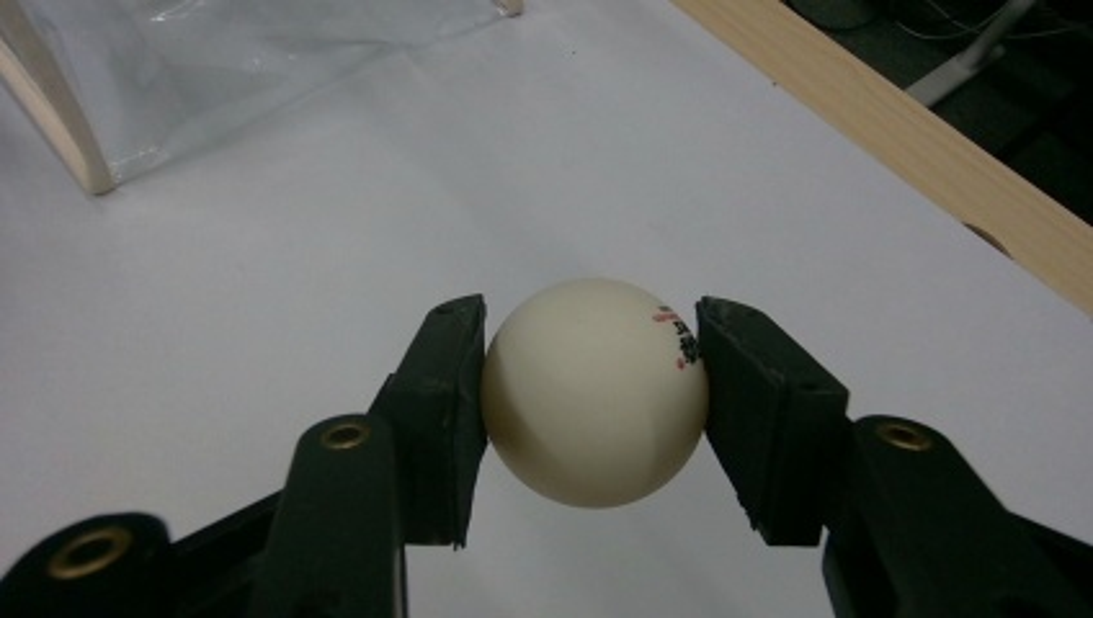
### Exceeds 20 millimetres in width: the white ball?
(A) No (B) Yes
B

